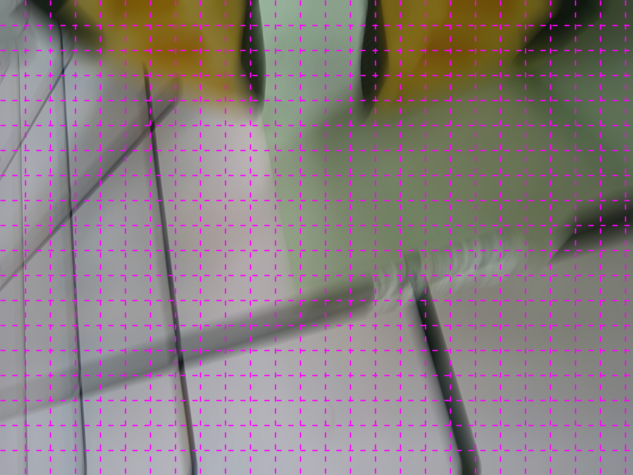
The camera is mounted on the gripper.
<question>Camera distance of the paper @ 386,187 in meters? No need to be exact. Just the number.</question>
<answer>0.09</answer>
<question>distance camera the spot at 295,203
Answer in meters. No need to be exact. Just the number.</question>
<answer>0.11</answer>
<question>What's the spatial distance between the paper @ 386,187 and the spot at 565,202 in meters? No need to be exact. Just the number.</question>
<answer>0.04</answer>
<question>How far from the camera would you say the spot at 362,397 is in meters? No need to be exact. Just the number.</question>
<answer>0.09</answer>
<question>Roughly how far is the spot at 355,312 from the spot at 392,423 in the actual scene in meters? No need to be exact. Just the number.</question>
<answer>0.03</answer>
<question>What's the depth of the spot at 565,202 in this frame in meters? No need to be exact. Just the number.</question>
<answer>0.07</answer>
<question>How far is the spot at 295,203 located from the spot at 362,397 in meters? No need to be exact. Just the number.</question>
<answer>0.05</answer>
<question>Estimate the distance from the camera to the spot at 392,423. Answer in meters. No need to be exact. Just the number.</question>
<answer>0.09</answer>
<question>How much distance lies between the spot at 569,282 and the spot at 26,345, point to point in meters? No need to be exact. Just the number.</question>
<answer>0.32</answer>
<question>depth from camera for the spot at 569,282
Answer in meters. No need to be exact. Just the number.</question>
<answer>0.07</answer>
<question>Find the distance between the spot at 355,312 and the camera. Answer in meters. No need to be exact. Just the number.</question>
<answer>0.10</answer>
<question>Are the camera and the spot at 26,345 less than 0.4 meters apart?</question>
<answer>Yep.</answer>
